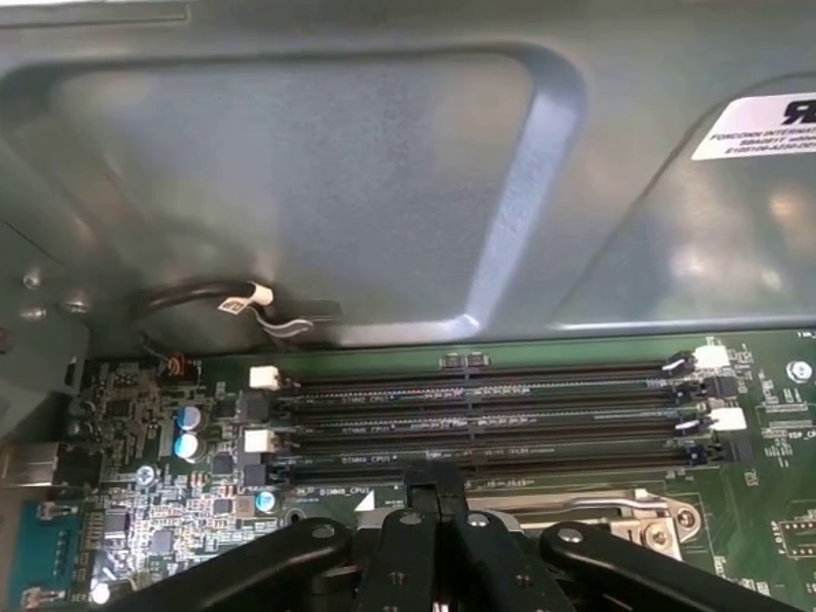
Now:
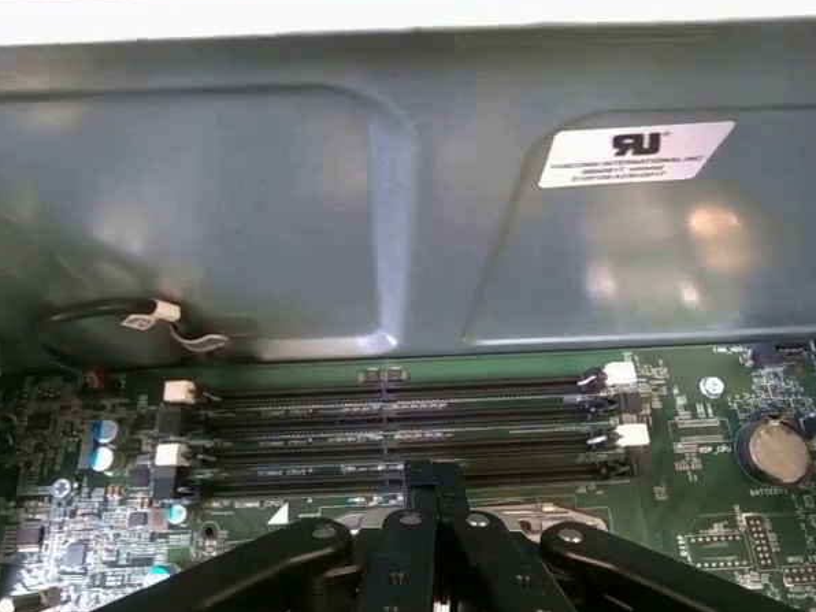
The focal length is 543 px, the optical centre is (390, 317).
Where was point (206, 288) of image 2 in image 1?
[300, 271]
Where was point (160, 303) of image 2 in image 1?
[258, 286]
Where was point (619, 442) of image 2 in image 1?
[713, 427]
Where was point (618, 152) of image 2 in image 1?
[786, 120]
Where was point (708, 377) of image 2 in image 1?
[795, 361]
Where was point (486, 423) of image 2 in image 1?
[572, 409]
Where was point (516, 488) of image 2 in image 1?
[604, 473]
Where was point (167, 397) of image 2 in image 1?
[253, 383]
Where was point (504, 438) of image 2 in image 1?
[590, 423]
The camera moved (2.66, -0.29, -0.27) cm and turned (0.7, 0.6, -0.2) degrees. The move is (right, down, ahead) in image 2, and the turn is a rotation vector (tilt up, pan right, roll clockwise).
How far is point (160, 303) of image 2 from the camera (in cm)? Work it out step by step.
In image 1: (258, 286)
Lens distortion: small
Corrected for the turn = (258, 286) rotated by (-0.7, -0.6, 0.2) degrees = (252, 292)
Disparity in x = 252 - 160 = 92 px
Pixels from centre = 252 - 390 = -138 px
Depth = (focal length * move right - pixels from centre * move ahead) / disparity = (543 * 2.66 - (-138) * (-0.27)) / 92 = (1444.38 - 37.26) / 92 = 1407.12 / 92 = 15.3 cm
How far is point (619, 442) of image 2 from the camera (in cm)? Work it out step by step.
In image 1: (713, 427)
Lens distortion: small
Corrected for the turn = (713, 427) rotated by (-0.7, -0.6, 0.2) degrees = (706, 434)
Disparity in x = 706 - 619 = 87 px
Pixels from centre = 706 - 390 = 316 px
Depth = (focal length * move right - pixels from centre * move ahead) / disparity = (543 * 2.66 - 316 * (-0.27)) / 87 = (1444.38 - (-85.32)) / 87 = 1529.7 / 87 = 17.6 cm
